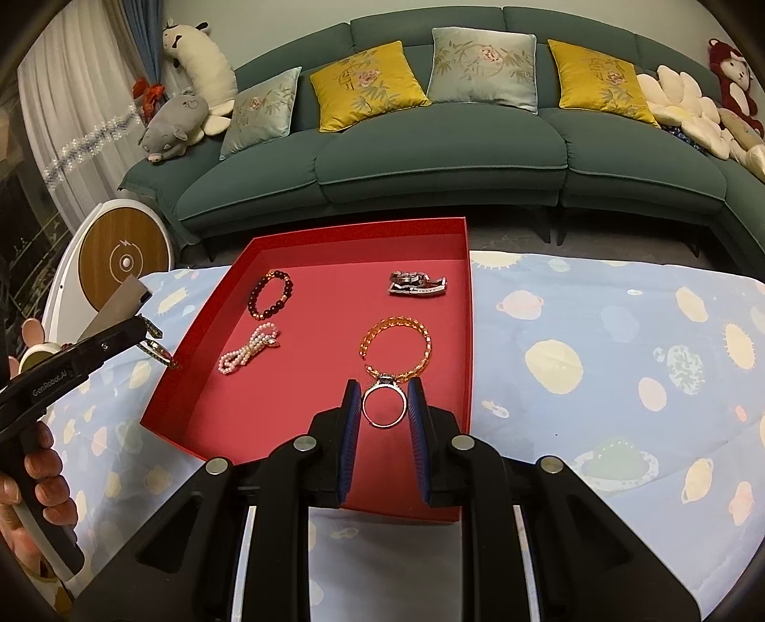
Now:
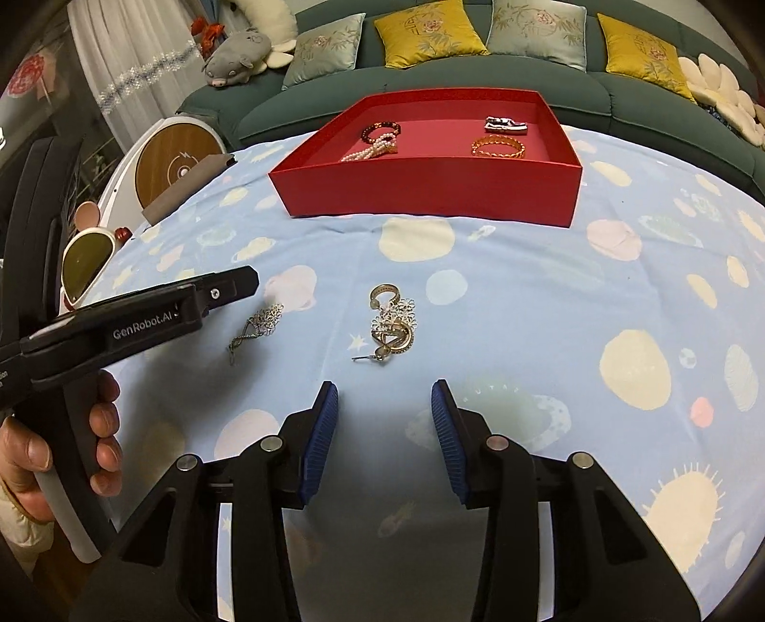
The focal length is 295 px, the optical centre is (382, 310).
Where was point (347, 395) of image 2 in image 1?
out of view
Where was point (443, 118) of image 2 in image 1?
[345, 262]
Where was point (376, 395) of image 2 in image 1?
out of view
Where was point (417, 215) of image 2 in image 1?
hidden
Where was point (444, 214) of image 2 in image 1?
hidden
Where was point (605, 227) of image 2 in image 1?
hidden
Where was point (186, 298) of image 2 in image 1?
moved
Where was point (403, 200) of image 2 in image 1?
hidden
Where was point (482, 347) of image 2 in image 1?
out of view
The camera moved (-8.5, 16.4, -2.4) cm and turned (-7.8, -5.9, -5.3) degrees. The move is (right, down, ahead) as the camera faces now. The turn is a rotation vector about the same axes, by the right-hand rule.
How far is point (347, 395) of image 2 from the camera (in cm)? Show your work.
Same point in image 1: out of view, so can't triangulate
Depth by eye ~ 14.1 cm
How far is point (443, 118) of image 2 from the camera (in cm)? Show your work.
Same point in image 1: (345, 262)
Lens distortion: too large to triangulate
Depth by eye ~ 33.3 cm
